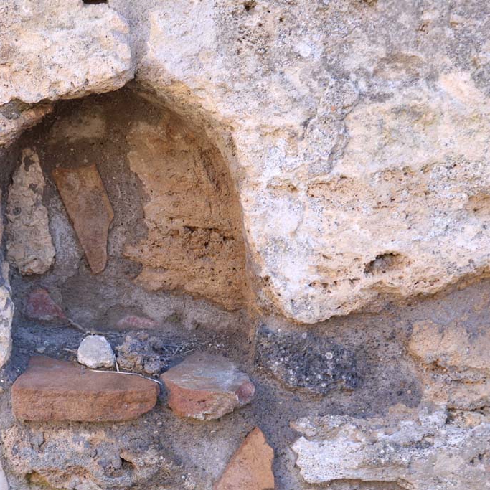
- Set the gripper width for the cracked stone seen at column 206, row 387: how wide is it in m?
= 0.11
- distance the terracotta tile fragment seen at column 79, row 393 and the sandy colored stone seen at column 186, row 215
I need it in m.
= 0.29
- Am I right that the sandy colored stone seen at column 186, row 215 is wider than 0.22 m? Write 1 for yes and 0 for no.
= 0
